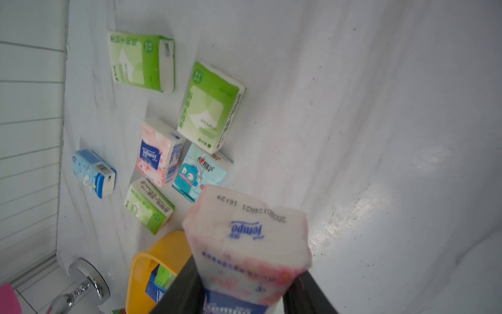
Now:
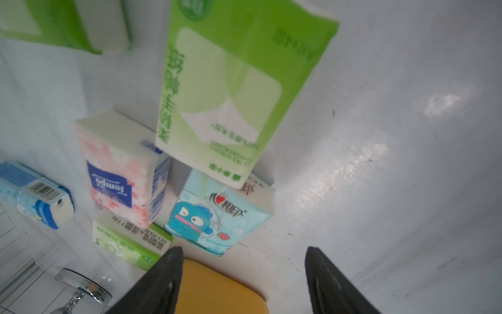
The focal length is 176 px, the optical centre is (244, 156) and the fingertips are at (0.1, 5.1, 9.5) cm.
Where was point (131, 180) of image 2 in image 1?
[161, 151]
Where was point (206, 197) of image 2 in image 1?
[196, 159]
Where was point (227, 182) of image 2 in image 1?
[205, 148]
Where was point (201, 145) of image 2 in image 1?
[195, 129]
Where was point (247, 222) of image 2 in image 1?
[215, 176]
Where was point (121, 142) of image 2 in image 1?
[161, 130]
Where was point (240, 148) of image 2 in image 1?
[210, 130]
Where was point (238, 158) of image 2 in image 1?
[209, 135]
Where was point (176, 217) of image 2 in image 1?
[179, 175]
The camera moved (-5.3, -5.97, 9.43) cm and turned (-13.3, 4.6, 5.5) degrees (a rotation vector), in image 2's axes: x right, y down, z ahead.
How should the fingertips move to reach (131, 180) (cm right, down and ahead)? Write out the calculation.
Same point in image 1: (161, 151)
Lens distortion: small
With the camera's turn undone = (161, 151) rotated by (13.3, -4.6, -5.5) degrees = (138, 117)
Disparity in y = 117 - 180 = -63 px
Pixels from centre = 117 - 156 = -39 px
Depth = (focal length * move down - pixels from centre * move ahead) / disparity = (176 * (-5.97) - (-39) * 9.43) / (-63) = (-1050.72 - (-367.77)) / (-63) = -682.95 / (-63) = 10.8 cm
Right of the camera = (x - centre x) * depth / focal length = (131 - 244) * 10.8 / 176 = -6.9 cm
Down from the camera = (y - centre y) * depth / focal length = (180 - 156) * 10.8 / 176 = 1.5 cm
From the fingertips = (right, down, depth) - fingertips = (-6.9, 1.5, 10.8) - (0.1, 5.1, 9.5) = (-7.0, -3.6, 1.3) cm
Between the fingers? no
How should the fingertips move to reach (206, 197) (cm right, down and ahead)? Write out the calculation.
Same point in image 1: (196, 159)
Lens distortion: small
With the camera's turn undone = (196, 159) rotated by (13.3, -4.6, -5.5) degrees = (178, 123)
Disparity in y = 123 - 197 = -74 px
Pixels from centre = 123 - 156 = -33 px
Depth = (focal length * move down - pixels from centre * move ahead) / disparity = (176 * (-5.97) - (-33) * 9.43) / (-74) = (-1050.72 - (-311.19)) / (-74) = -739.53 / (-74) = 10.0 cm
Right of the camera = (x - centre x) * depth / focal length = (206 - 244) * 10.0 / 176 = -2.2 cm
Down from the camera = (y - centre y) * depth / focal length = (197 - 156) * 10.0 / 176 = 2.3 cm
From the fingertips = (right, down, depth) - fingertips = (-2.2, 2.3, 10.0) - (0.1, 5.1, 9.5) = (-2.3, -2.8, 0.5) cm
Between the fingers? no
